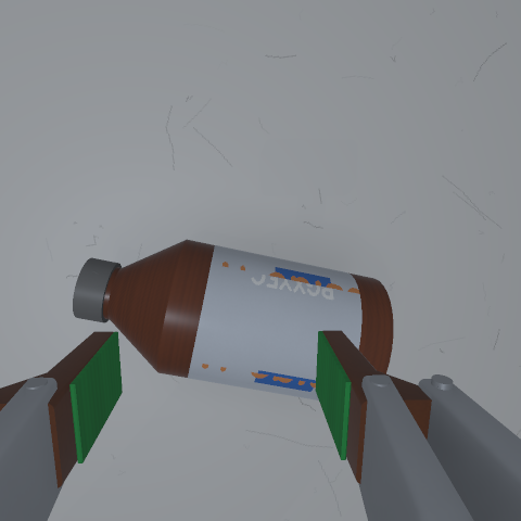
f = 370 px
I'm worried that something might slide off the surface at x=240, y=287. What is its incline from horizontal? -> Approx. 34 degrees
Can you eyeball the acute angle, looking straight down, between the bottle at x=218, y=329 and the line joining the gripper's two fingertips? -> Approx. 12 degrees
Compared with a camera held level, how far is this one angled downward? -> Approx. 82 degrees
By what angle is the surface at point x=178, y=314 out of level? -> Approx. 5 degrees
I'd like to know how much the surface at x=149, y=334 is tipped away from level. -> Approx. 40 degrees
